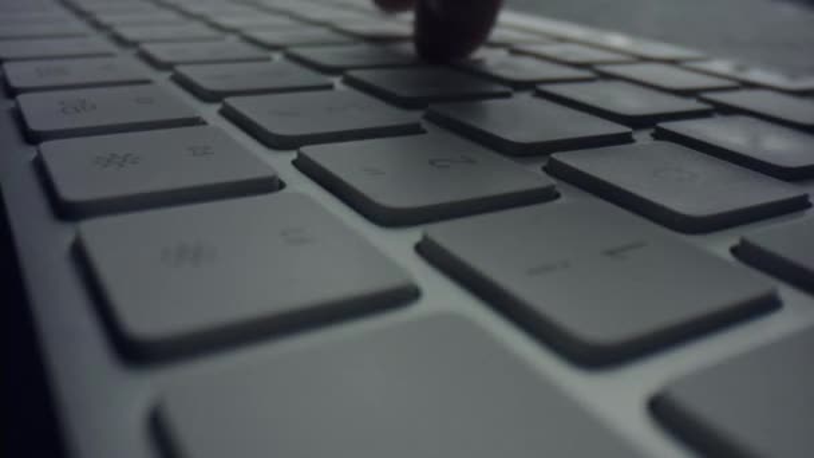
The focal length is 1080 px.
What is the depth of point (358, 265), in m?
0.06
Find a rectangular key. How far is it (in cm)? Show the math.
Location: (595, 277)
Edges: (421, 245), (774, 307)
Span in pixels = √((774 − 421)² + (307 − 245)²) = 358 px
Actual span ≈ 1.9 cm
Depth = focal length × actual span / span in pixels = 1080 × 1.9 / 358 = 5.7 cm
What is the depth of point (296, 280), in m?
0.06
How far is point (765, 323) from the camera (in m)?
0.06
